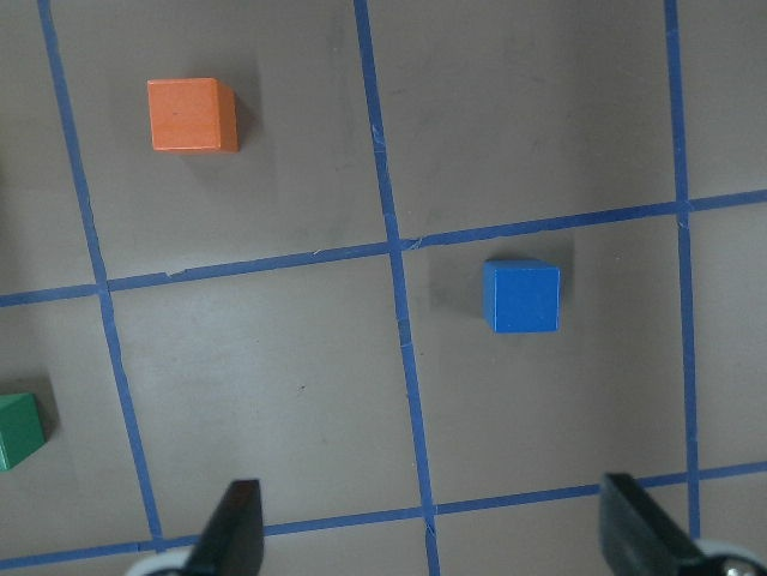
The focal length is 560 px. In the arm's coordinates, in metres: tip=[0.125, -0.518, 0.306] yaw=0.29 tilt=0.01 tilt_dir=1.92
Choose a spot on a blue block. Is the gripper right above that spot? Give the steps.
Blue block: at (520, 287)
Going straight down, the gripper lands at: (401, 319)
Error right in the picture ≈ 0.087 m
Error up in the picture ≈ 0.030 m
Picture right, in the arm's axes = (cos(yaw), sin(yaw)) = (cos(0.29), sin(0.29)) = (0.958, 0.286)
Picture up, in the arm's axes = (-sin(yaw), cos(yaw)) = (-0.286, 0.958)
Move = error right · picture right + error up · picture up = 0.087 · (0.958, 0.286) + 0.030 · (-0.286, 0.958) = (0.075, 0.054) m
Target = tip + move = (0.125, -0.518) + (0.075, 0.054) = (0.200, -0.464) m
Length of the move = √(0.075² + 0.054²) = 0.092 m
Lined up (within 0.02 m)? 0.092 ≥ 0.02, so no
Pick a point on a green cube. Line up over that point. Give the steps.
Green cube: at (22, 438)
Going straight down, the gripper lands at: (401, 319)
Error right in the picture ≈ -0.316 m
Error up in the picture ≈ -0.090 m
Picture right, in the arm's axes = (cos(yaw), sin(yaw)) = (cos(0.29), sin(0.29)) = (0.958, 0.286)
Picture up, in the arm's axes = (-sin(yaw), cos(yaw)) = (-0.286, 0.958)
Move = error right · picture right + error up · picture up = -0.316 · (0.958, 0.286) + (-0.090) · (-0.286, 0.958) = (-0.277, -0.177) m
Target = tip + move = (0.125, -0.518) + (-0.277, -0.177) = (-0.152, -0.695) m
Length of the move = √((-0.277)² + (-0.177)²) = 0.329 m
Already lined up (within 0.02 m)? 0.329 ≥ 0.02, so no
